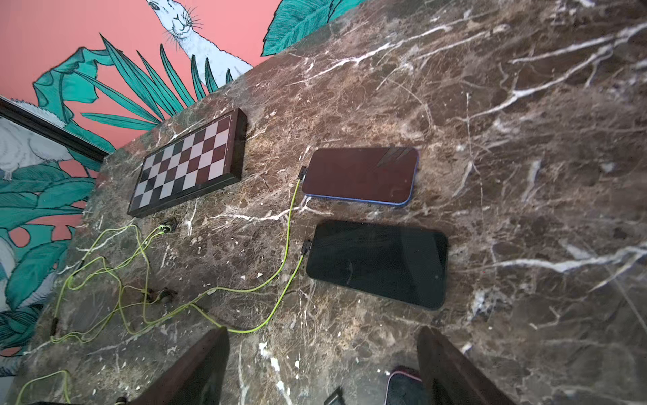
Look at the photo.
1. how long the black phone at column 385, row 260 is? I need it in mm. Roughly is fine.
145 mm
2. Kindly provide the distance between the black phone at column 385, row 260 and the checkerboard plate at column 196, row 165. I need it in mm. Roughly is fine.
370 mm
3. How much distance separates the camera from the black phone at column 385, row 260? I need it in mm. Roughly is fine.
237 mm
